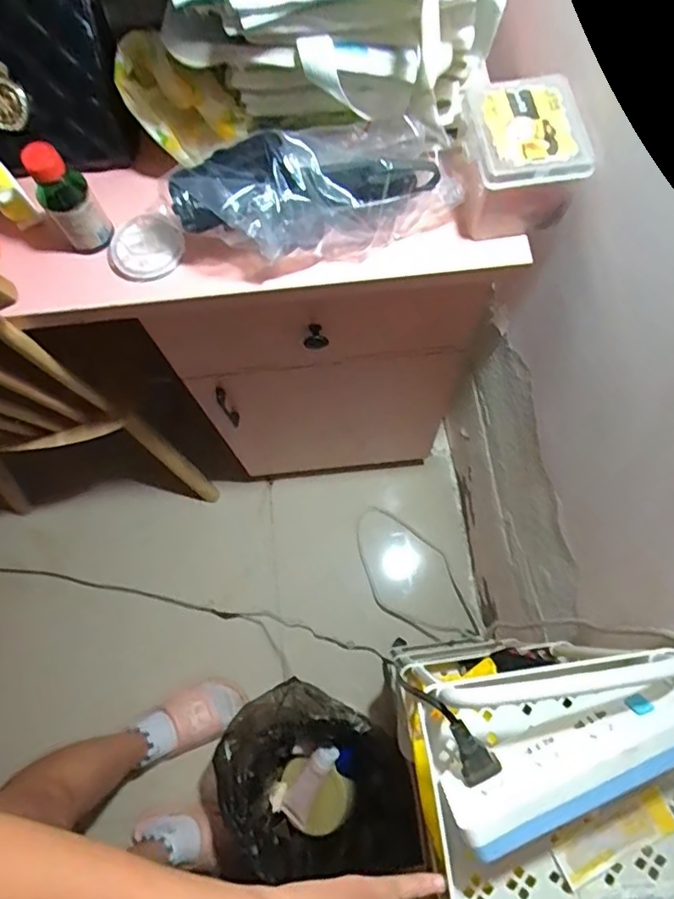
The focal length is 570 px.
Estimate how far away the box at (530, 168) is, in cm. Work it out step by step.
Opposite edges: (521, 78), (521, 235)
Physical span ~ 14.4 cm
Span in the image = 235 - 78 = 157 px
Depth = focal length * physical span / span in the image = 570 * 14.4 / 157 = 52.3 cm
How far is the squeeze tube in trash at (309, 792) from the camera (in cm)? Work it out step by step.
Opposite edges: (333, 747), (295, 827)
Physical span ~ 15.1 cm
Span in the image = sqrt((333 - 295)**2 + (827 - 747)**2) = 89 px
Depth = focal length * physical span / span in the image = 570 * 15.1 / 89 = 96.7 cm
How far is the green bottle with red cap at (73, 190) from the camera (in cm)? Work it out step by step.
Opposite edges: (28, 143), (103, 249)
Physical span ~ 11.7 cm
Span in the image = sqrt((103 - 28)**2 + (249 - 143)**2) = 130 px
Depth = focal length * physical span / span in the image = 570 * 11.7 / 130 = 51.3 cm
